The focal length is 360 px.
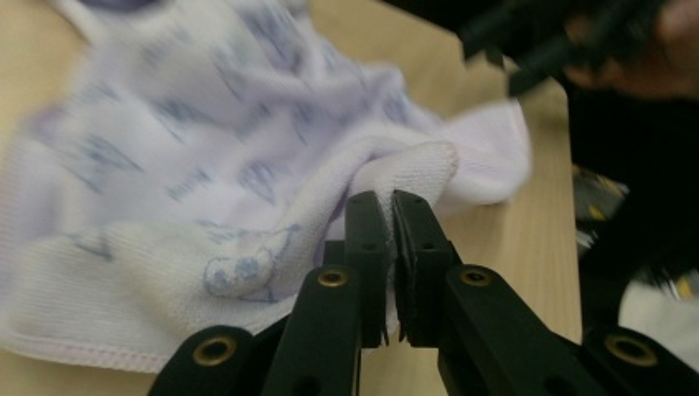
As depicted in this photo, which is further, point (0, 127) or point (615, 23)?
point (615, 23)

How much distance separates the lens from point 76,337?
0.320 ft

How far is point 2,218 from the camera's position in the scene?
0.412 ft

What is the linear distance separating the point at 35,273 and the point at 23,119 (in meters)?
0.124

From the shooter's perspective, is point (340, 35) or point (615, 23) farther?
point (340, 35)

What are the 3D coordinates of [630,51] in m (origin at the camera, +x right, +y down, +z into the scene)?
(0.160, -0.083, 0.202)

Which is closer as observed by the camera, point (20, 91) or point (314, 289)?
point (314, 289)

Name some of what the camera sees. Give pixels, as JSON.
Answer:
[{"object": "cloth", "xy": [206, 149]}]

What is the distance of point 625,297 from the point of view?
262 mm

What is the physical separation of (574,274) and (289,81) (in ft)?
0.659

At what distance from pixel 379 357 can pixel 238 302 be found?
6.9cm

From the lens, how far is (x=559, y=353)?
51 millimetres

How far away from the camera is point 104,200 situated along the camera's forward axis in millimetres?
144

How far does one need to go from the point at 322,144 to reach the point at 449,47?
22.4cm

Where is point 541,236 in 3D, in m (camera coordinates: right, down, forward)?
(0.119, 0.024, 0.221)

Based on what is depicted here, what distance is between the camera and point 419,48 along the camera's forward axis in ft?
1.114

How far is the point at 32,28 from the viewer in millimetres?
221

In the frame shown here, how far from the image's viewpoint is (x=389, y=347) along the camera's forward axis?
0.154 meters
